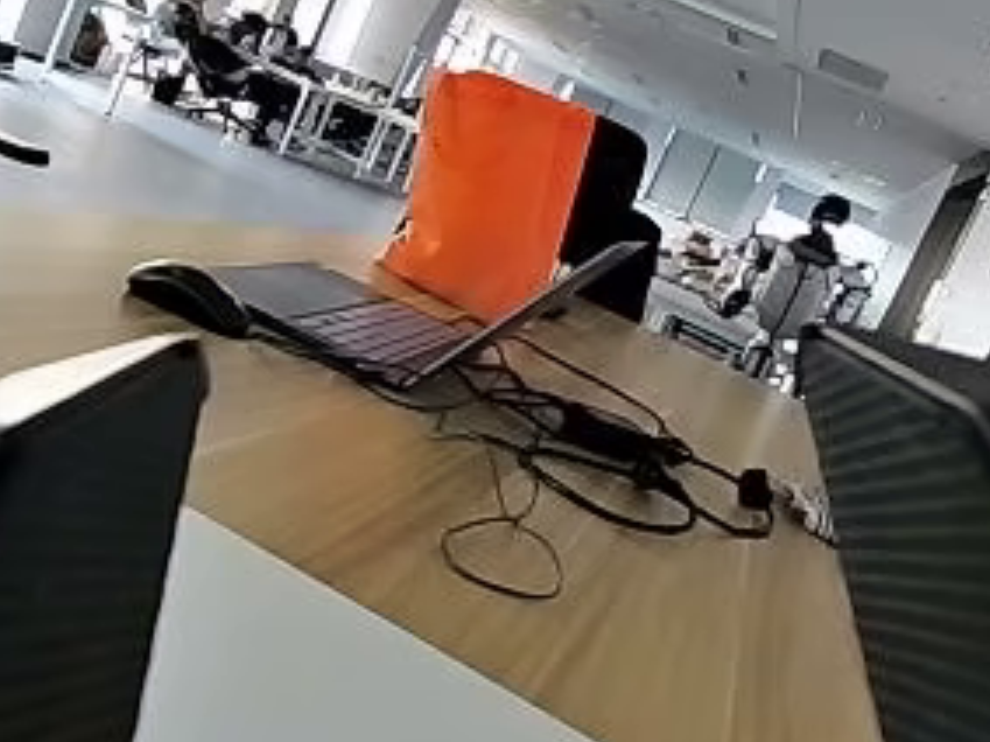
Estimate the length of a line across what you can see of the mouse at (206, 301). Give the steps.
Real size ≈ 8.8 cm
Opposite edges: (137, 267), (249, 323)
Size in pixels = √((249 − 137)² + (323 − 267)²) = 125 px
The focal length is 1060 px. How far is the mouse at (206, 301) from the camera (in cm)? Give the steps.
Depth = focal length × real size / size in pixels = 1060 × 8.8 / 125 = 74.6 cm
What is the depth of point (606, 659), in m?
0.531
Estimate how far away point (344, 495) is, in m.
0.589
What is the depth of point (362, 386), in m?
0.767
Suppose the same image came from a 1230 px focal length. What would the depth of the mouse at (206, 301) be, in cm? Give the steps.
Depth = focal length × real size / size in pixels = 1230 × 8.8 / 125 = 86.6 cm
